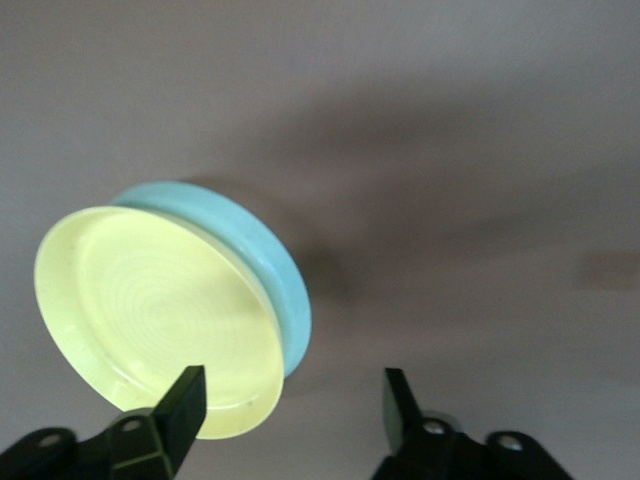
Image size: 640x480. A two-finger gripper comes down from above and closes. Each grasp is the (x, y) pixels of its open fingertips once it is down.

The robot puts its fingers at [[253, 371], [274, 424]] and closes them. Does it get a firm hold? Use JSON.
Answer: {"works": true}

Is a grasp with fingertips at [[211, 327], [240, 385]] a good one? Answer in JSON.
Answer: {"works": false, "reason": "misses"}

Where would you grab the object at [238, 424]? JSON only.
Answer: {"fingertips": [[246, 353], [286, 432]]}

